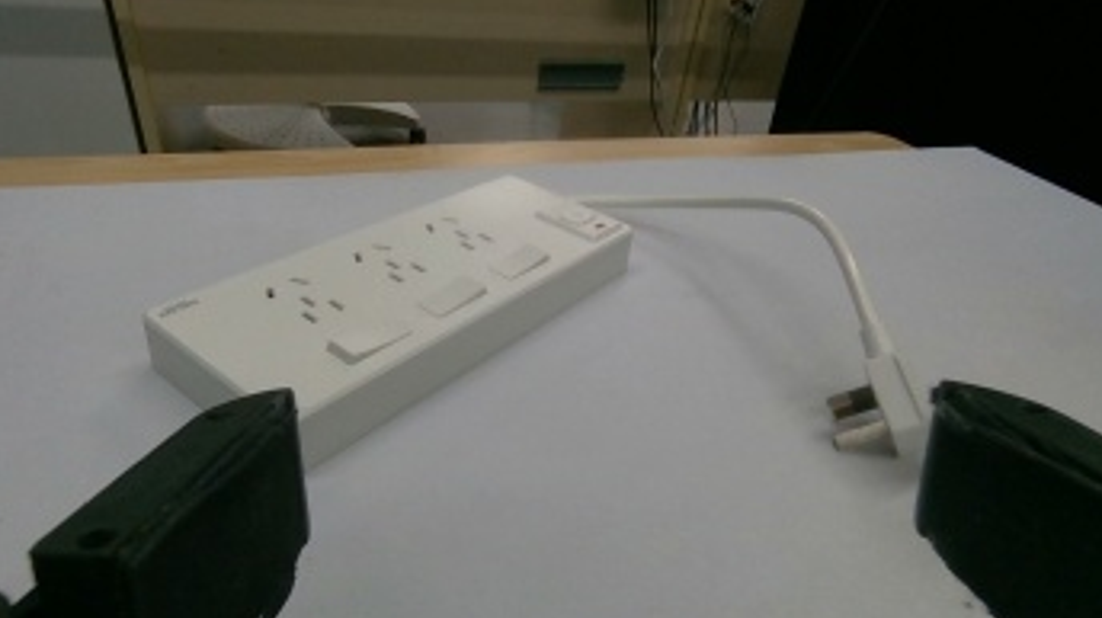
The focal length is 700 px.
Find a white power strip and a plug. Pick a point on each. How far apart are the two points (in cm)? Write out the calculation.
White power strip: at (366, 318), depth ≈ 26.7 cm
Plug: at (885, 405), depth ≈ 25.8 cm
Difference across the image ≈ 19.8 cm
Depth difference = 26.7 - 25.8 = 0.9 cm
Straight-line distance = √(difference across the image² + depth difference²) = √(19.8² + 0.9²) = 19.8 cm
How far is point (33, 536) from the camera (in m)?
0.203
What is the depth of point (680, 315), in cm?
34.4
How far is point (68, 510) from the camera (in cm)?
21.1
